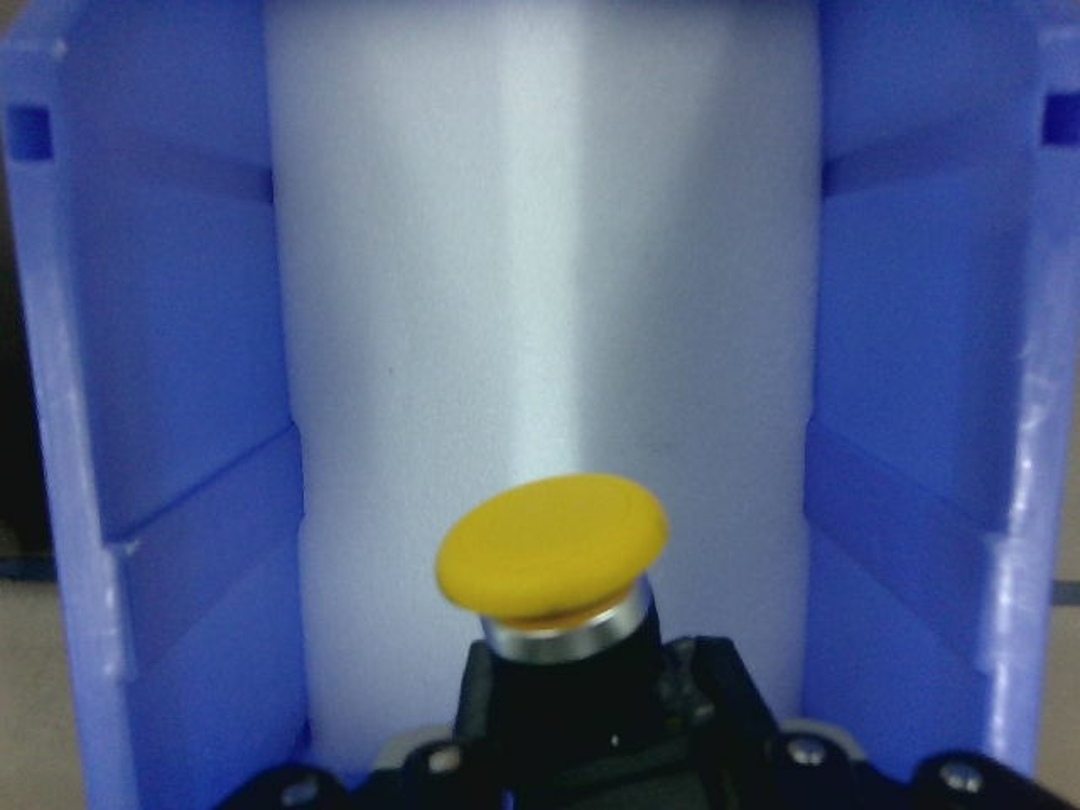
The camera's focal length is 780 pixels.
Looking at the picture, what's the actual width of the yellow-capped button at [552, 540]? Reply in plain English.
The span of the yellow-capped button at [552, 540] from edge to edge is 39 mm.
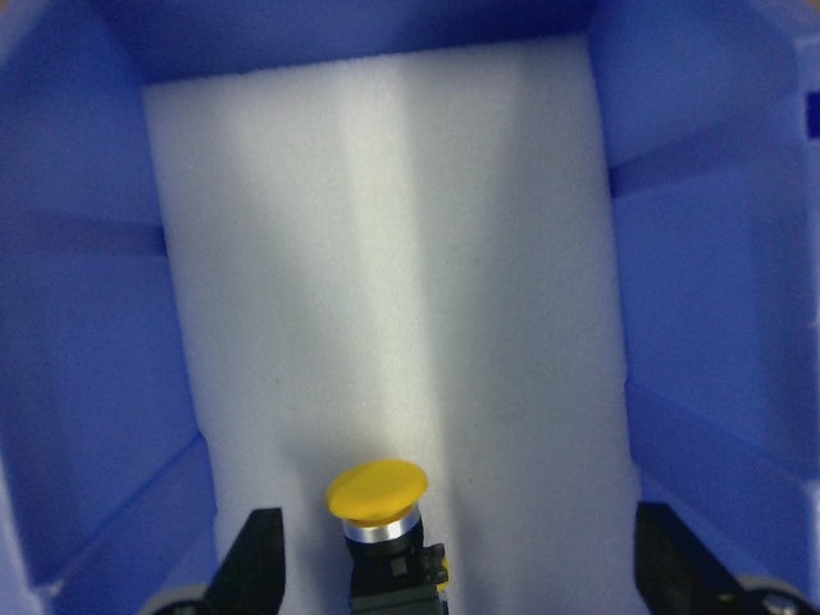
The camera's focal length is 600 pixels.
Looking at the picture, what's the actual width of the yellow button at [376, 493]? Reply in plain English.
The span of the yellow button at [376, 493] from edge to edge is 37 mm.
